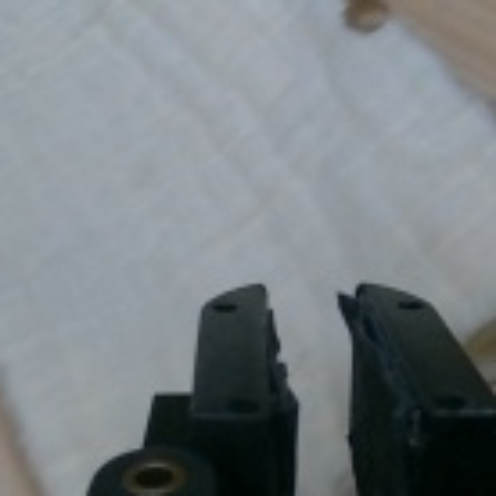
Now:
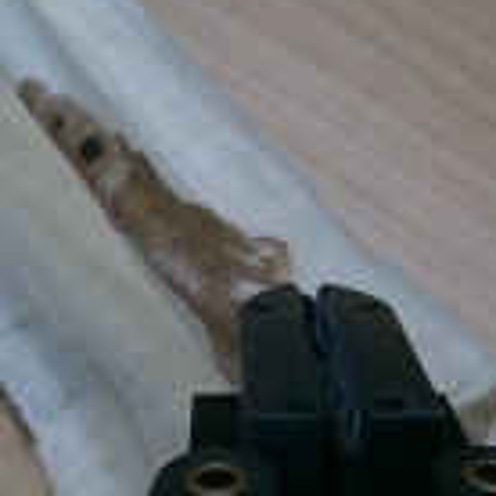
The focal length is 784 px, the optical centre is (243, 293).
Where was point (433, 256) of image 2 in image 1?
out of view
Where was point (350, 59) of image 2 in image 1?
out of view
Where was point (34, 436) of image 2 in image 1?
moved
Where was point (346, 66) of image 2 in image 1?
out of view
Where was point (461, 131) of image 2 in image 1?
out of view
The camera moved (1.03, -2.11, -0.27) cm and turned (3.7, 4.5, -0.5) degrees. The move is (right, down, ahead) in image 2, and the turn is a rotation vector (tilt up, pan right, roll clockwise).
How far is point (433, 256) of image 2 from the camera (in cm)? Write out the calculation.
Same point in image 1: out of view, so can't triangulate
Depth by eye: about 18.4 cm
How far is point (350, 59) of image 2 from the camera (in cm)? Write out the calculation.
Same point in image 1: out of view, so can't triangulate
Depth by eye: about 22.4 cm
